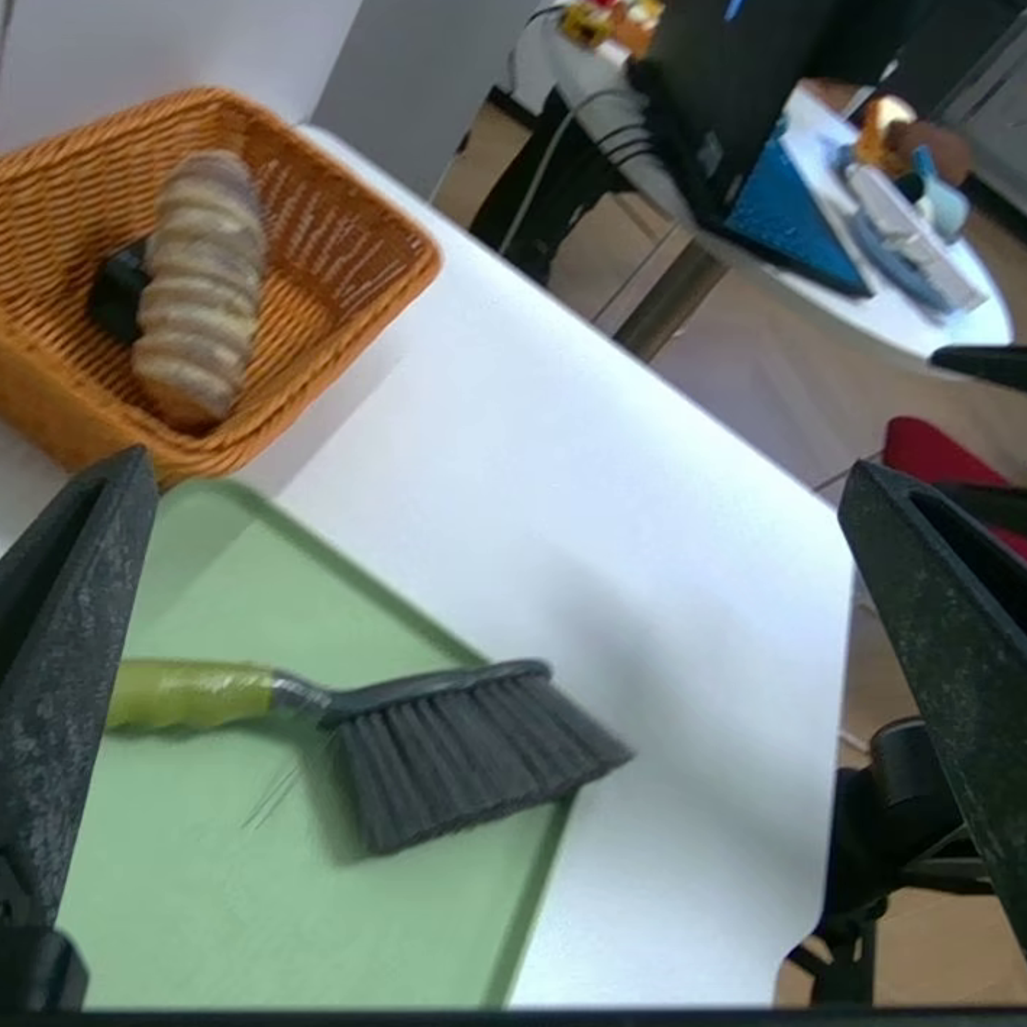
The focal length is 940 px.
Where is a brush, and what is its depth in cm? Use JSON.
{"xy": [467, 742], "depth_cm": 43.3}
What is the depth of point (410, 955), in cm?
40.5
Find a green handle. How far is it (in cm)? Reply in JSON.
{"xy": [171, 691], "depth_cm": 40.2}
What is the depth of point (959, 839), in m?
0.557
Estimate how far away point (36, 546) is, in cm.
10.0
